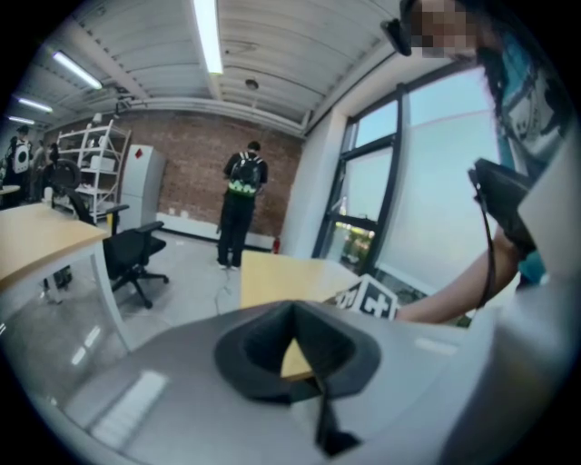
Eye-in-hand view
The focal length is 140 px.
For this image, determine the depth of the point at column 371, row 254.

The point at column 371, row 254 has a depth from the camera of 101 cm.

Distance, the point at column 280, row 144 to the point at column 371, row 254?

The estimated distance from the point at column 371, row 254 to the point at column 280, row 144 is 267 cm.

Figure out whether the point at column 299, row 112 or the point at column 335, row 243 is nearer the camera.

When the point at column 335, row 243 and the point at column 299, row 112 are compared by distance to the camera, the closer is the point at column 335, row 243.

